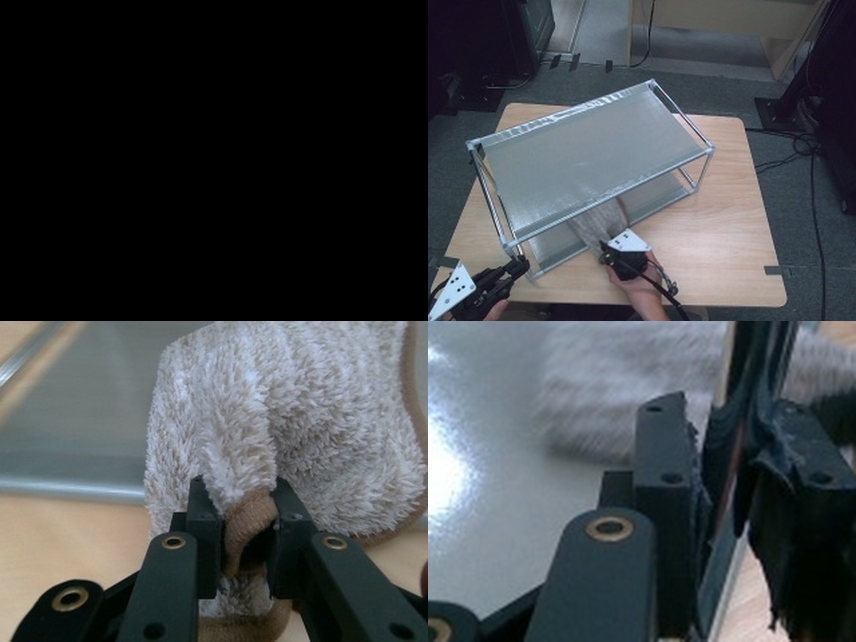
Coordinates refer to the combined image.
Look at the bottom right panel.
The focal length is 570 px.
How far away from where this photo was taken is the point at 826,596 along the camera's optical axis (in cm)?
8.4

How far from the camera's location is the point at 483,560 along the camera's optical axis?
0.21 metres

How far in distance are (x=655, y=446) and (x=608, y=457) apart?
185mm

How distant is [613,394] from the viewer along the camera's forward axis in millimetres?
295

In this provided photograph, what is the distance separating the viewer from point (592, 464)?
27.0 centimetres

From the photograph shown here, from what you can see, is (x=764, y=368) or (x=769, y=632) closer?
(x=764, y=368)

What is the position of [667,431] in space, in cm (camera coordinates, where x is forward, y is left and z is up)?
(9.6, -0.5, 0.9)

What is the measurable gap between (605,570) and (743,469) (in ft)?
0.11

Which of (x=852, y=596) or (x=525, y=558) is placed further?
(x=525, y=558)

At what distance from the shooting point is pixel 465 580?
204 mm

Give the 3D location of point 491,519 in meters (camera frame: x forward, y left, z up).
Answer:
(0.231, 0.060, -0.015)

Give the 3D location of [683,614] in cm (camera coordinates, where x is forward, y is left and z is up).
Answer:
(8.5, -0.6, -2.0)

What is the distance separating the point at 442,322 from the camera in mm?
378

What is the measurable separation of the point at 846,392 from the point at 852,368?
1.3cm

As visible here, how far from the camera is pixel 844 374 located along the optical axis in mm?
255

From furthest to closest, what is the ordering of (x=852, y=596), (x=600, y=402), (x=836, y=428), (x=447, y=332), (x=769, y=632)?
(x=447, y=332) > (x=600, y=402) > (x=836, y=428) > (x=769, y=632) > (x=852, y=596)

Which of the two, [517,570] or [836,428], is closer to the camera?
[517,570]

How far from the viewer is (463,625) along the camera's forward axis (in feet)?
0.21

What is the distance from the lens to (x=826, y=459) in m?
0.08

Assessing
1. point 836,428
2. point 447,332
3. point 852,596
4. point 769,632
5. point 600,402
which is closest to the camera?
point 852,596
